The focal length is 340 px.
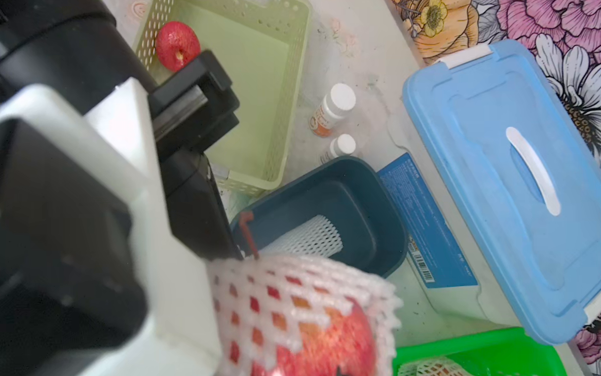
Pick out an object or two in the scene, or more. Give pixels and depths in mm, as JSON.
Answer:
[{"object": "blue-lidded box", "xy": [529, 177], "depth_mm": 438}, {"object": "dark blue bin", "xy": [388, 204], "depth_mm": 501}, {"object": "apple", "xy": [304, 362], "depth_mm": 99}]

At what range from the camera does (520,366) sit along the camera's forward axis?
1.655 ft

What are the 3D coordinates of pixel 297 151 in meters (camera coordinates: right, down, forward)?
(-0.007, -0.052, 0.539)

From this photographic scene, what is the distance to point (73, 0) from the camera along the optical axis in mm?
114

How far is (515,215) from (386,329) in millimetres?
371

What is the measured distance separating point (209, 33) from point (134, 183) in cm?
52.8

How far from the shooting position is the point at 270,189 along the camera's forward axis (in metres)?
0.43

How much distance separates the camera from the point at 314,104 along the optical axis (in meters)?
0.57

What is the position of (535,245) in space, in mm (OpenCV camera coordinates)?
(269, 62, 408)

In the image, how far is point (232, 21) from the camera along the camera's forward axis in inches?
21.79

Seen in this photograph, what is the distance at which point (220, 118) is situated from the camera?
0.439 ft

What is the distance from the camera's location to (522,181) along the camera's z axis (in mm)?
431

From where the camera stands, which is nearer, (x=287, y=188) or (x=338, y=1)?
(x=287, y=188)

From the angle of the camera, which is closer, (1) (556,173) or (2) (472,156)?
(2) (472,156)

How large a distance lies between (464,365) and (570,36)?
1.572ft

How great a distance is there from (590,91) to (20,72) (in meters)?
0.68

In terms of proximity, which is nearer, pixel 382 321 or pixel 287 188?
pixel 382 321

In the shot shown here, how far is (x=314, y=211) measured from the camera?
1.692 feet
